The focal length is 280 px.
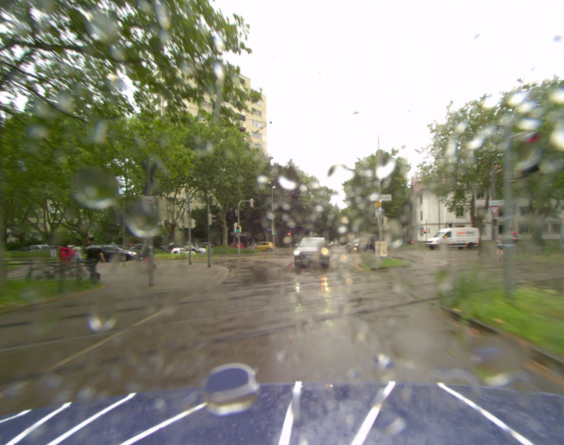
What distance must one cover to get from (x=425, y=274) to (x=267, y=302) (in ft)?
23.1

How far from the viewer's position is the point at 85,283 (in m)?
9.66

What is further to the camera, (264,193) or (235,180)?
(264,193)

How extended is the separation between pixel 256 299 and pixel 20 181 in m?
11.7

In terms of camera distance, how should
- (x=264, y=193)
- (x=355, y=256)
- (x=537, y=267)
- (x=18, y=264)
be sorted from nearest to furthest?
1. (x=18, y=264)
2. (x=537, y=267)
3. (x=355, y=256)
4. (x=264, y=193)

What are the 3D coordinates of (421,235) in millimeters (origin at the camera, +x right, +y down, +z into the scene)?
(26688, 2416, 50918)

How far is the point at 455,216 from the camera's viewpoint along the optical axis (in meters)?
45.3

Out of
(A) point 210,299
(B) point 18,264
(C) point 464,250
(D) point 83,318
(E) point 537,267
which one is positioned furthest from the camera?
(C) point 464,250

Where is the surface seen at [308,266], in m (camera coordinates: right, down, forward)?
(1.47, 2.38, 14.80)

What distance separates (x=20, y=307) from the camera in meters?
7.34

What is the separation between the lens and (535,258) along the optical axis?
50.5ft

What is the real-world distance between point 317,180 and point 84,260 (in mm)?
52233

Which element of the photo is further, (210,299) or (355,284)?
(355,284)

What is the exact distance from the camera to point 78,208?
3980cm

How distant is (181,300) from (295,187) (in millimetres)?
47258

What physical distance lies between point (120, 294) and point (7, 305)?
254 cm

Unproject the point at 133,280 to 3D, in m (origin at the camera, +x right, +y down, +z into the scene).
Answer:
(-6.33, 2.51, 12.22)

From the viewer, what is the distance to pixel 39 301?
7.91 metres

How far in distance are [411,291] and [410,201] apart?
6190cm

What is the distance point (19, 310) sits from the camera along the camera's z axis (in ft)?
23.3

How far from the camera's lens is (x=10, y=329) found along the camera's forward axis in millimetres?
5839

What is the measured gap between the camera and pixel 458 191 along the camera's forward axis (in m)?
37.3

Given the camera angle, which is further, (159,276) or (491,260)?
(159,276)
